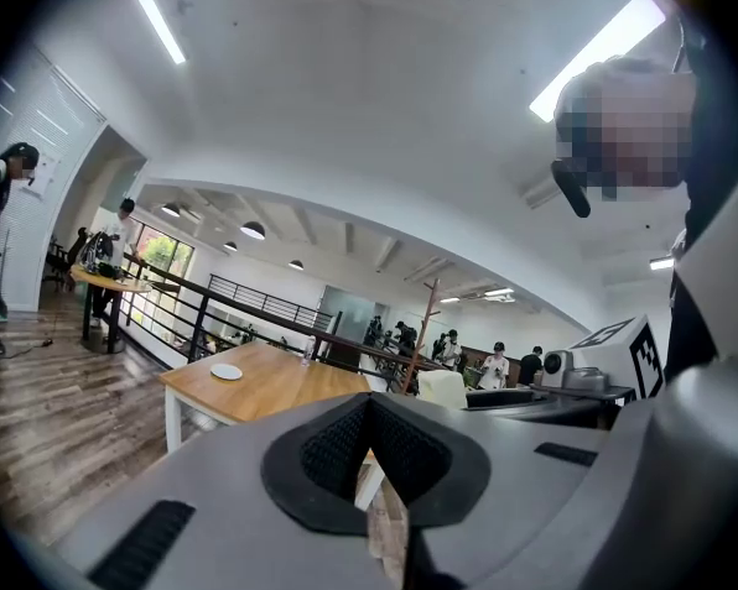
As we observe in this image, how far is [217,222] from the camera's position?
5413 mm

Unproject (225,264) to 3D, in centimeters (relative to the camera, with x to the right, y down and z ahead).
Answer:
(-630.3, -141.5, 706.8)

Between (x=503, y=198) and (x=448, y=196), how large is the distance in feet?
2.868

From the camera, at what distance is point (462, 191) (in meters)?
1.969

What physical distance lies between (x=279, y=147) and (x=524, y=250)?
3.288 metres

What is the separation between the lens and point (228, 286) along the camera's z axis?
6955mm

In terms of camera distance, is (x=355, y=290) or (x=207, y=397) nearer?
(x=207, y=397)

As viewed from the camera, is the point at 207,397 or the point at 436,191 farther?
the point at 436,191

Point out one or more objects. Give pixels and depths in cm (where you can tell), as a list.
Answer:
- block (441, 389)
- railing (232, 302): 158.0 cm

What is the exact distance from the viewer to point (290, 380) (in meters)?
0.973

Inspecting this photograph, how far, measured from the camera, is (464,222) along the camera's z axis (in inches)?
74.67

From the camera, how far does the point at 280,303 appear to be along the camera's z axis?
735.1 cm

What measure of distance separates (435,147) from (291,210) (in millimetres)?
4475

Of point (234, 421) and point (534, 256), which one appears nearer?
point (234, 421)

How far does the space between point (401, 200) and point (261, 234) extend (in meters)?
2.847

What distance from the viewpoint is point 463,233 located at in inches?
73.37

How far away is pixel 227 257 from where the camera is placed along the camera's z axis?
7.095 m

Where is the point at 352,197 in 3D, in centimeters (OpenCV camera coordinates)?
(-16.9, -98.8, 176.5)
